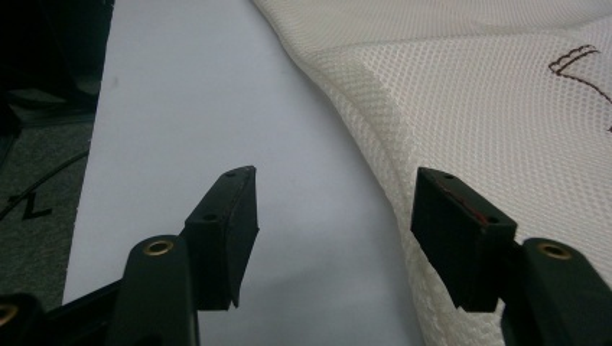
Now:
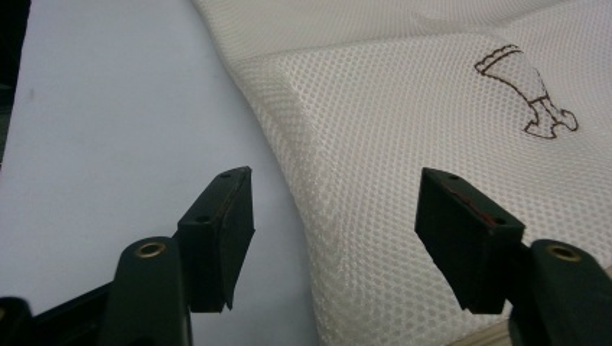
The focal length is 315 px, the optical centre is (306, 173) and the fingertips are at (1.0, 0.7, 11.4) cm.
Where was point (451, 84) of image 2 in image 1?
[525, 82]
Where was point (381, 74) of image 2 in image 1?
[456, 68]
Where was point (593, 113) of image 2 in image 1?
out of view
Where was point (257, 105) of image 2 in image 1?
[335, 93]
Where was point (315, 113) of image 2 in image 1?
[395, 100]
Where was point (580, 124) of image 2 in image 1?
out of view
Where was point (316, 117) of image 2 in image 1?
[397, 104]
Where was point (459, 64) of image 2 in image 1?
[533, 63]
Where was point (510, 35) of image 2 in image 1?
[584, 37]
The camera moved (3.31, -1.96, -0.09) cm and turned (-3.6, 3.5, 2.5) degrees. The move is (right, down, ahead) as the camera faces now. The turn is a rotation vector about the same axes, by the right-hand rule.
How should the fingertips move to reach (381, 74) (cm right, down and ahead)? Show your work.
Match in image 1: (456, 68)
Lens distortion: small
With the camera's turn undone = (456, 68) rotated by (3.6, -3.5, -2.5) degrees = (431, 43)
Disparity in x = 431 - 381 = 50 px
Pixels from centre = 431 - 306 = 125 px
Depth = (focal length × move right - pixels from centre × move ahead) / disparity = (315 × 3.31 - 125 × (-0.09)) / 50 = (1042.65 - (-11.25)) / 50 = 1053.9 / 50 = 21.1 cm
Right of the camera = (x - centre x) × depth / focal length = (381 - 306) × 21.1 / 315 = 5.0 cm
Down from the camera = (y - centre y) × depth / focal length = (74 - 173) × 21.1 / 315 = -6.6 cm
Offset = (right, down, depth) - fingertips = (5.0, -6.6, 21.1) - (1.0, 0.7, 11.4) = (4.0, -7.3, 9.7) cm
Would closing now pinch that exact spot? no
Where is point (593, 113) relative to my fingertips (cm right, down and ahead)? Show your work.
Match in image 1: out of view, so can't triangulate
Depth ≈ 21.8 cm
Right of the camera ≈ 20.2 cm
Down from the camera ≈ -4.2 cm
Offset = (right, down, depth) - fingertips = (20.2, -4.2, 21.8) - (1.0, 0.7, 11.4) = (19.2, -4.9, 10.4) cm
Would closing now pinch that exact spot? no
